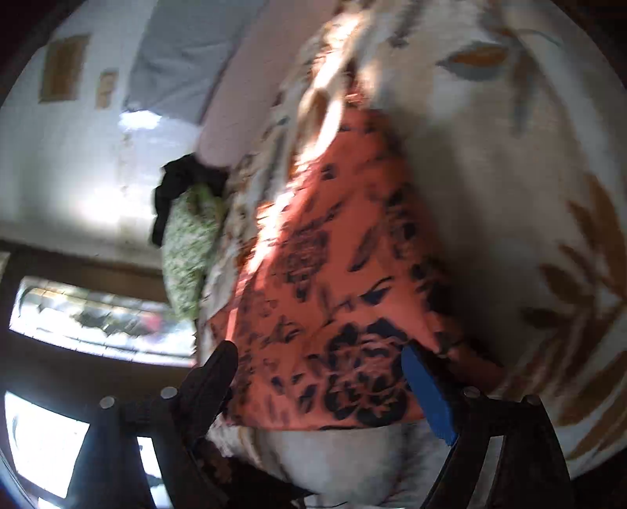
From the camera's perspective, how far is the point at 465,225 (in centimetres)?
11.0

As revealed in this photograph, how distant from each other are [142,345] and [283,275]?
128.1cm

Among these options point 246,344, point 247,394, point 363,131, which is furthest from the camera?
point 246,344

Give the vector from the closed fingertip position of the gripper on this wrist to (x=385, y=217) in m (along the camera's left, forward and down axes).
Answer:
(-0.037, 0.002, -0.070)

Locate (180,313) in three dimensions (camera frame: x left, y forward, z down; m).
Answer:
(0.548, 0.843, 0.148)

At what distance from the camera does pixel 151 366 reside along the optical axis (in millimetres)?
1004

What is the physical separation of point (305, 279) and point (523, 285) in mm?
164

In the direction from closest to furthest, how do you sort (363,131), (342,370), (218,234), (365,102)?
(342,370) < (363,131) < (365,102) < (218,234)

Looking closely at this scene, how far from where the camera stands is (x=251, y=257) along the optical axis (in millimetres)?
369

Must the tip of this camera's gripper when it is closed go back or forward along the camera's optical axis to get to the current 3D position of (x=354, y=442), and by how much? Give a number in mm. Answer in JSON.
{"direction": "forward", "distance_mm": 22}

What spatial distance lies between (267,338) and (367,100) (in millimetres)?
283

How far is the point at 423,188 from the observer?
139mm

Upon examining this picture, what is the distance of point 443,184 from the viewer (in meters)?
0.12

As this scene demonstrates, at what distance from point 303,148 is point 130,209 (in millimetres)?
1176

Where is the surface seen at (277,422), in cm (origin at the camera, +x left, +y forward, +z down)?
(4.0, 20.5, 14.5)

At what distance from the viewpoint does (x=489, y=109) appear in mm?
91

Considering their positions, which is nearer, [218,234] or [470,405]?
[470,405]

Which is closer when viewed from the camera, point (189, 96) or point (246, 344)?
point (246, 344)

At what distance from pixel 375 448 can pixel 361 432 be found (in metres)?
0.02

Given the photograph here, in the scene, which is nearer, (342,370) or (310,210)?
(342,370)

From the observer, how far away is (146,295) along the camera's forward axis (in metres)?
1.18

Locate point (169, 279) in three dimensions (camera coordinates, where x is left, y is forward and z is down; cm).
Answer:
(55.7, 77.9, 1.3)

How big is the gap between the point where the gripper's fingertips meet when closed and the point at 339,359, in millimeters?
28

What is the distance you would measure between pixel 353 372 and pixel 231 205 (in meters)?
0.68

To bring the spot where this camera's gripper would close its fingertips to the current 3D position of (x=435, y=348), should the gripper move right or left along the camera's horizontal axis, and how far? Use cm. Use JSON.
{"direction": "right", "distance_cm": 4.9}

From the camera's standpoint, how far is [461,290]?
0.11 meters

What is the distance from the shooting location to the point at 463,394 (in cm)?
6.9
